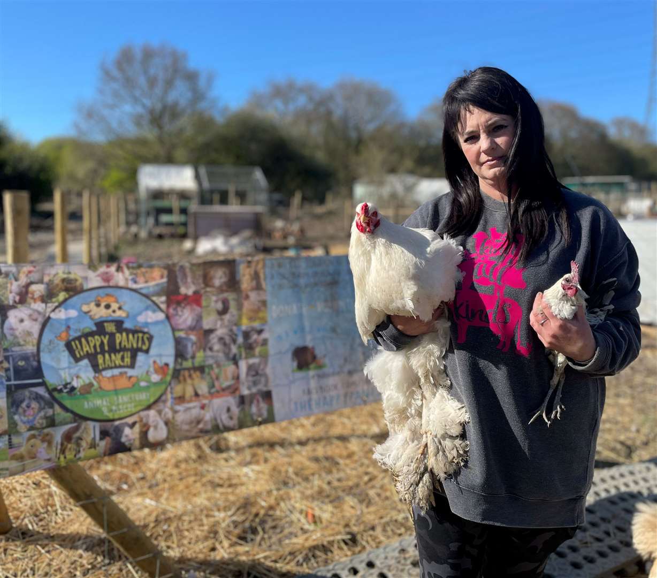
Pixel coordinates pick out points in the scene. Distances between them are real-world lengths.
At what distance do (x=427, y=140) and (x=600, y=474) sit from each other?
4255 cm

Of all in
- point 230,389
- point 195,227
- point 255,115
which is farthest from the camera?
point 255,115

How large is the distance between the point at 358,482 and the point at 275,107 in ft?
146

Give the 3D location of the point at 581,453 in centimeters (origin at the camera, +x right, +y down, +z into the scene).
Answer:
(70, 46, 136)

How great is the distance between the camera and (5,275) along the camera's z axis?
2070mm

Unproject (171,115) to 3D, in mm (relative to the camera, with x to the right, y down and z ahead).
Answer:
(-10553, -11668, 32812)

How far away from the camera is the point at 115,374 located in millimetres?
2264

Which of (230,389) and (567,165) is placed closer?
(230,389)

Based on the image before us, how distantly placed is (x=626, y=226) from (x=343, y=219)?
21.2 m

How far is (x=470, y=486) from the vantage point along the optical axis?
4.47 ft

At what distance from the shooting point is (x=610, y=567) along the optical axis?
2.47 meters

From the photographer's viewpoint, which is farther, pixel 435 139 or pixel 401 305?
pixel 435 139

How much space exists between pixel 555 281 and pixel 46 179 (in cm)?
3464

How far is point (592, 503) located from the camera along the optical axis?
300cm

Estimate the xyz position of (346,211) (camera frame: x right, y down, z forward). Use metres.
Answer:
(0.82, -3.52, 22.20)

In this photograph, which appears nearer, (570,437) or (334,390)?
(570,437)

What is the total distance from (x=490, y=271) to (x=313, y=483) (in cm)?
256

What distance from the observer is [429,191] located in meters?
34.5

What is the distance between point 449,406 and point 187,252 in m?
16.4

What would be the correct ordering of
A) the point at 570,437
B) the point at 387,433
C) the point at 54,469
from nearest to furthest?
the point at 570,437, the point at 54,469, the point at 387,433

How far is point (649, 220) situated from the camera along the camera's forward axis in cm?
500

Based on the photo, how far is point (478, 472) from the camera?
135cm

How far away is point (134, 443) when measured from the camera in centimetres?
229
